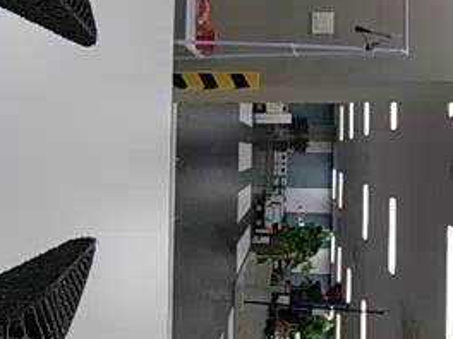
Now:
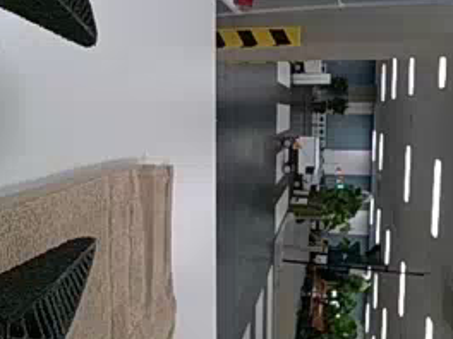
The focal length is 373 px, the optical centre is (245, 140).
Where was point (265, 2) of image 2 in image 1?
[225, 49]
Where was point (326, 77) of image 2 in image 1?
[287, 117]
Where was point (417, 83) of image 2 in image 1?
[372, 124]
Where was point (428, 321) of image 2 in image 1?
out of view
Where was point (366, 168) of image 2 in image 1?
[326, 206]
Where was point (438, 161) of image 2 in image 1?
[393, 199]
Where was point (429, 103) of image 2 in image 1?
[383, 143]
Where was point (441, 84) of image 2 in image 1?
[393, 126]
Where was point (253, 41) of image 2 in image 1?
[213, 84]
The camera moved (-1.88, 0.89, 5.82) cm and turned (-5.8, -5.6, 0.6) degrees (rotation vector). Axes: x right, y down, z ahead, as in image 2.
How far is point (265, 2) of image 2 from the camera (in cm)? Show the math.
In image 1: (225, 49)
Lens distortion: small
Corrected for the turn = (225, 49) rotated by (5.8, 5.6, -0.6) degrees = (260, 8)
Disparity in y = 8 - 2 = 6 px, too small to triangulate
Estimated depth ≈ 202.6 cm
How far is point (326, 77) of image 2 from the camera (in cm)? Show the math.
In image 1: (287, 117)
Lens distortion: small
Corrected for the turn = (287, 117) rotated by (5.8, 5.6, -0.6) degrees = (325, 77)
Disparity in x = 325 - 326 = -1 px, too small to triangulate
Estimated depth ≈ 910.4 cm
